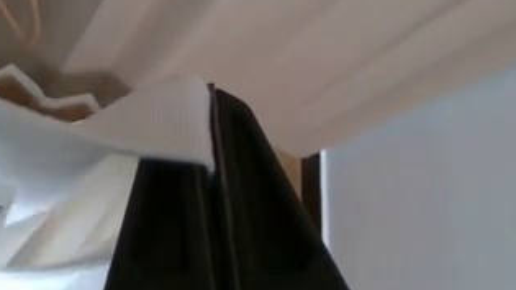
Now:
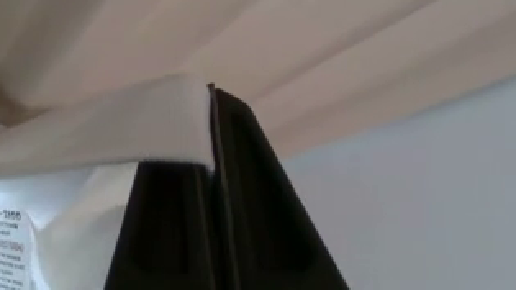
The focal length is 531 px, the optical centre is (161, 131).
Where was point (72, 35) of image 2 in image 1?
[189, 21]
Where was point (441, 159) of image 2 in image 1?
out of view
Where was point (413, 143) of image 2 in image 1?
out of view
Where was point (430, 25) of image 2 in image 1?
out of view
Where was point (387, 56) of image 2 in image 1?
[497, 8]
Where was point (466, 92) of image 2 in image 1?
out of view
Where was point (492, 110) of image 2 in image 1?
out of view
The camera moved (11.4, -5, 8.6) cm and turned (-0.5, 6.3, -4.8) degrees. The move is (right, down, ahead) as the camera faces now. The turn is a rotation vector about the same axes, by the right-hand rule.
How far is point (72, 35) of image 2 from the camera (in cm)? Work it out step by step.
Match in image 1: (189, 21)
Lens distortion: small
Corrected for the turn = (189, 21) rotated by (0.5, -6.3, 4.8) degrees = (140, 17)
Shift in x = 140 - 72 = 68 px
Pixels from centre = 140 - 161 = -21 px
Depth = (focal length · move right - pixels from centre · move ahead) / shift = (531 · 11.4 - (-21) · 8.6) / 68 = (6053.4 - (-180.6)) / 68 = 6234 / 68 = 91.7 cm
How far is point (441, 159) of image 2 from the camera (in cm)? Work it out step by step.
Match in image 1: out of view, so can't triangulate
Estimated depth ≈ 91.6 cm
